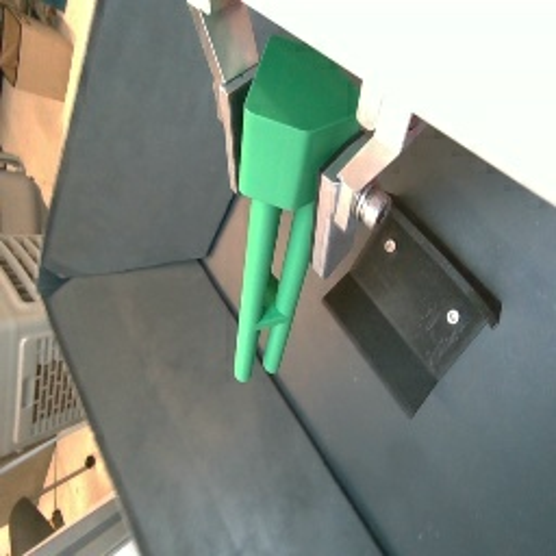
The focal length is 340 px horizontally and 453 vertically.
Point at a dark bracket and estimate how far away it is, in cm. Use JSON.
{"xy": [405, 305], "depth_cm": 33.6}
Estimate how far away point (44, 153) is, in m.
2.907
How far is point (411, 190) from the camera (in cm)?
33.2
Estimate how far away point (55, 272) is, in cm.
49.9
